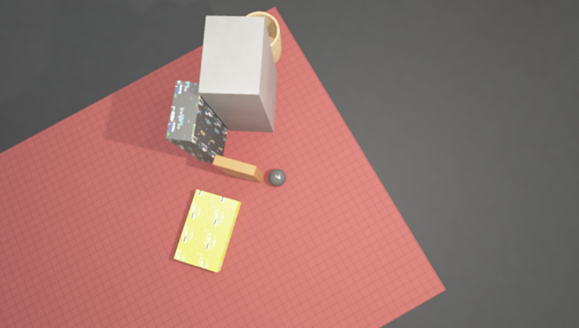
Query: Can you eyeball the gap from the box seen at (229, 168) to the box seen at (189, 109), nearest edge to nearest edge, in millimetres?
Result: 16 mm.
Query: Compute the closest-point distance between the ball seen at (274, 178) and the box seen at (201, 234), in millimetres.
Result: 81 mm.
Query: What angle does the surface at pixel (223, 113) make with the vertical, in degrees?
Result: 0 deg.
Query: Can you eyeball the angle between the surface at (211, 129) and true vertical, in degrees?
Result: 0 deg.
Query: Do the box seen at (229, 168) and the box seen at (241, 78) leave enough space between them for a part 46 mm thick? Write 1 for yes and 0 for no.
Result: 1
